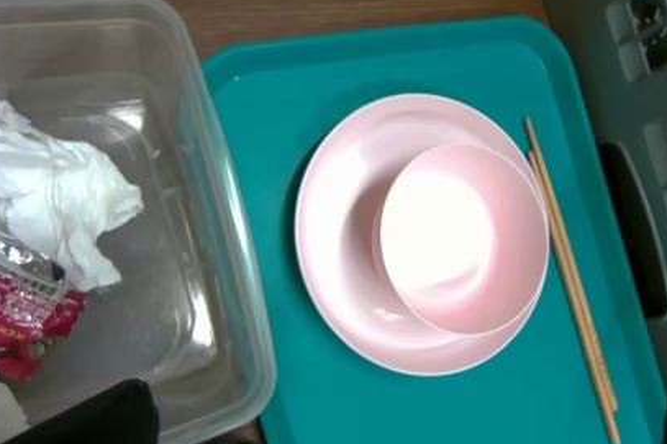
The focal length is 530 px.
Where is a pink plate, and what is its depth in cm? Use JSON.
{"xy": [405, 123], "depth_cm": 36.3}
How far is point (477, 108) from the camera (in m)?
0.403
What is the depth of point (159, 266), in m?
0.300
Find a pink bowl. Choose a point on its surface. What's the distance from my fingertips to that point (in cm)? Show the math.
Where the fingertips would meet: pixel (407, 409), depth ≈ 9.5 cm
Pink bowl: pixel (464, 230), depth ≈ 37.8 cm
Ahead = object depth - fingertip depth = 37.8 - 9.5 = 28.3 cm
Right of the fingertips ≈ 3.7 cm
Down from the fingertips ≈ -2.7 cm
Total distance = √(ahead² + right² + down²) = √(28.3² + 3.7² + (-2.7)²) = 28.7 cm
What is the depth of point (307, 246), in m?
0.325
